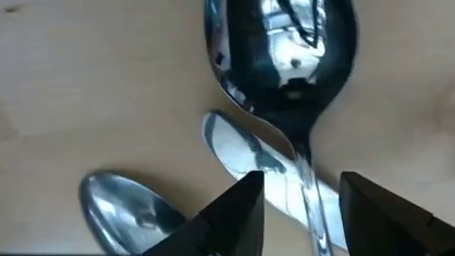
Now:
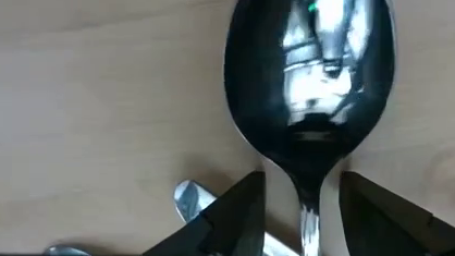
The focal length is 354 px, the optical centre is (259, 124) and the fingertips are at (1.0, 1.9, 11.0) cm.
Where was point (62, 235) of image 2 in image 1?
[99, 164]
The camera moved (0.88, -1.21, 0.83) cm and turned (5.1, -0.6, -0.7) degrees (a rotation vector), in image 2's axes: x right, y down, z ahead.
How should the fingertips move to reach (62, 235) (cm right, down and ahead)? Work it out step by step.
In image 1: (99, 164)
Lens distortion: small
Corrected for the turn = (99, 164) rotated by (-5.1, 0.6, 0.7) degrees = (101, 194)
Disparity in y = 194 − 235 = -41 px
Pixels from centre = 194 − 124 = 70 px
Depth = (focal length × move down − pixels from centre × move ahead) / disparity = (354 × (-1.21) − 70 × 0.83) / (-41) = (-428.34 − 58.1) / (-41) = -486.44 / (-41) = 11.9 cm
Right of the camera = (x − centre x) × depth / focal length = (62 − 259) × 11.9 / 354 = -6.6 cm
Down from the camera = (y − centre y) × depth / focal length = (235 − 124) × 11.9 / 354 = 3.7 cm
Offset = (right, down, depth) − fingertips = (-6.6, 3.7, 11.9) − (1.0, 1.9, 11.0) = (-7.6, 1.8, 0.9) cm
Between the fingers? no
